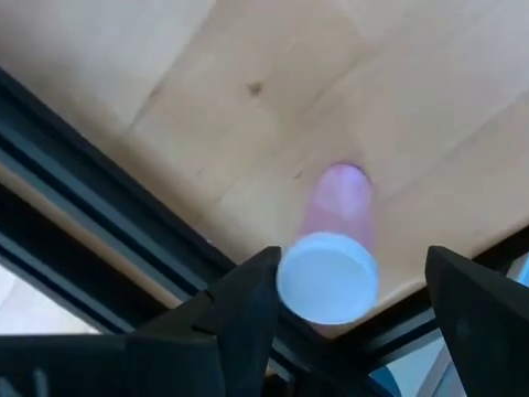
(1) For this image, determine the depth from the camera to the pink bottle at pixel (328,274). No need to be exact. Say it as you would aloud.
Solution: Nine centimetres.
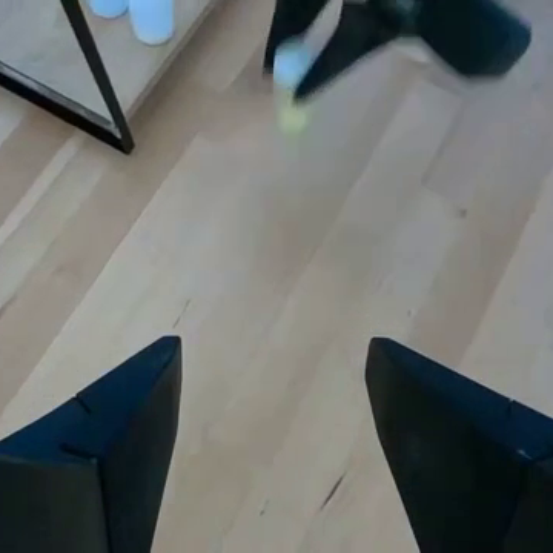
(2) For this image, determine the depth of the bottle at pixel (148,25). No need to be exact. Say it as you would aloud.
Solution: Thirty-nine centimetres.
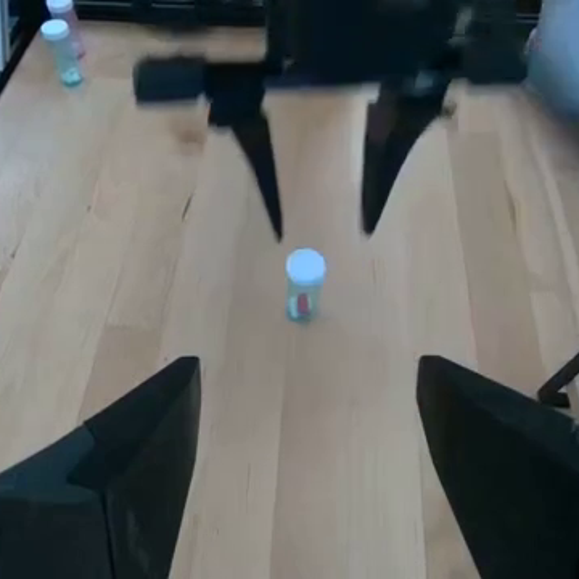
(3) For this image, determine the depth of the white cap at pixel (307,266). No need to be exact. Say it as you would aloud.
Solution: Thirty-six centimetres.
